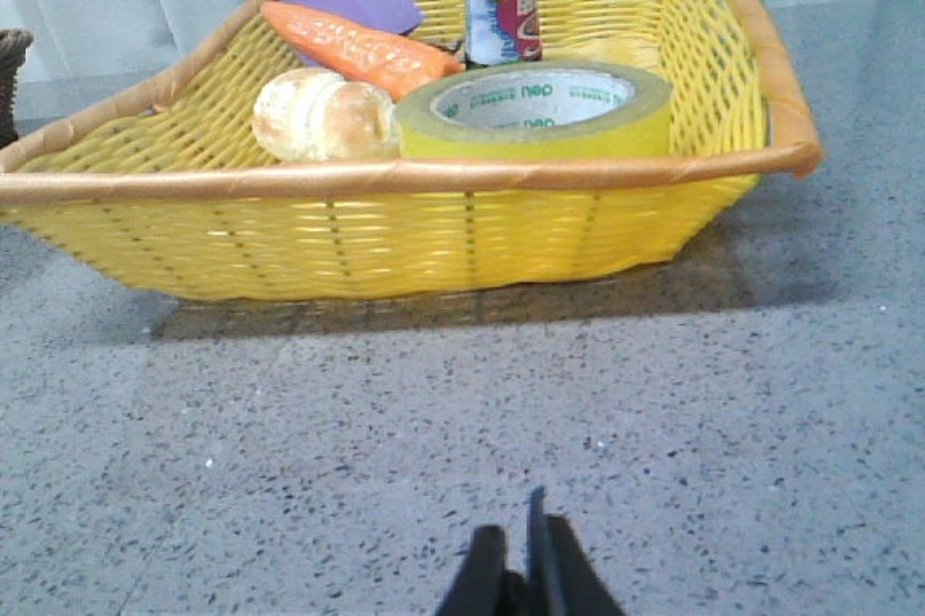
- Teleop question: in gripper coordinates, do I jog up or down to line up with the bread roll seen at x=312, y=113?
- up
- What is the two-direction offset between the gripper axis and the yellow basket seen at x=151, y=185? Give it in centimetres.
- left 12.3 centimetres; up 3.4 centimetres
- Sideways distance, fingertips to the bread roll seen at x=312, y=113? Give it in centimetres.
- left 10.0 centimetres
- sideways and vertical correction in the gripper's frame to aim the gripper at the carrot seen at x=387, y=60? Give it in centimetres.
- left 7.1 centimetres; up 7.5 centimetres
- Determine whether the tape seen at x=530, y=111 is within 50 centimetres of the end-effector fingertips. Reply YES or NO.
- YES
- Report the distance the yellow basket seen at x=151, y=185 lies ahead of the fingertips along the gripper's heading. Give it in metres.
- 0.171 metres
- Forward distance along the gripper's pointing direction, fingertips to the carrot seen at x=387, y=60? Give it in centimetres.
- 35.9 centimetres
